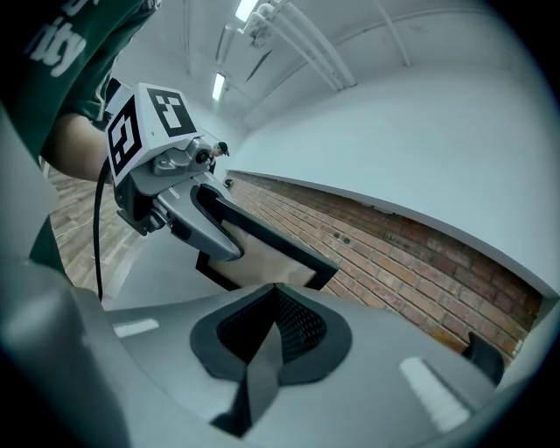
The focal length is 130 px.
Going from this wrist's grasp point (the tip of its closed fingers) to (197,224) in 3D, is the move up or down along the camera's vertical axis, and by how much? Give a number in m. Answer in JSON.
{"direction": "up", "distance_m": 0.049}

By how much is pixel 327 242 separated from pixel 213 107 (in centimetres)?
510.3

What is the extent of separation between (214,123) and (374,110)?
14.890ft

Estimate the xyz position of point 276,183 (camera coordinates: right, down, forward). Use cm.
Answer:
(-1.8, -41.8, 148.8)

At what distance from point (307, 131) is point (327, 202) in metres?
0.882

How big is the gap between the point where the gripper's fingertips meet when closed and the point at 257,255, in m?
0.044

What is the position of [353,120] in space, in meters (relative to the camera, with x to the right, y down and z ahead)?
(0.581, -0.775, 0.807)

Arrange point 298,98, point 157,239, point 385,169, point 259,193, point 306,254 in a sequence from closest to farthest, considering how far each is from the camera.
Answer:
point 306,254 → point 157,239 → point 385,169 → point 259,193 → point 298,98

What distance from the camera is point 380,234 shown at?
0.564 meters

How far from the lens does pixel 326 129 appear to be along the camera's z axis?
1001 millimetres

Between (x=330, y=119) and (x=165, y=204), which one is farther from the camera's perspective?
(x=330, y=119)

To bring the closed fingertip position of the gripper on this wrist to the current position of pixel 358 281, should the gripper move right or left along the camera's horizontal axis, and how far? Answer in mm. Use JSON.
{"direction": "right", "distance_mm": 396}

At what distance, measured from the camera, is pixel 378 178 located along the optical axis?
544 mm

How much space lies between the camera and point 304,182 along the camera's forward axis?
980mm

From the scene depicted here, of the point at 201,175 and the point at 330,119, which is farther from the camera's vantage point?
the point at 330,119

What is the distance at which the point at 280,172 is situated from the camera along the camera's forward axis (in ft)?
4.131

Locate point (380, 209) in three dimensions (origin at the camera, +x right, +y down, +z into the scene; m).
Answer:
(0.535, -0.053, 0.596)

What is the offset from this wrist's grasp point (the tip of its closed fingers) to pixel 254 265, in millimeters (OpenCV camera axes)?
(-22, 1, 44)

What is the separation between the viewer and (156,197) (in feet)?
0.290

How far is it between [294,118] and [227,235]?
217.4cm

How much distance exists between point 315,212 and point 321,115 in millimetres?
1127

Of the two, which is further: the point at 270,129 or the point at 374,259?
the point at 270,129

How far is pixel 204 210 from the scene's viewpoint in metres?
0.126

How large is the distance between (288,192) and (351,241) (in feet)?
2.511

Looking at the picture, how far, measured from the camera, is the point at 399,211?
46.6 centimetres

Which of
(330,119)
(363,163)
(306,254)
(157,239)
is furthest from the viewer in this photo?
(330,119)

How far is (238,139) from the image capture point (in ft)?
13.084
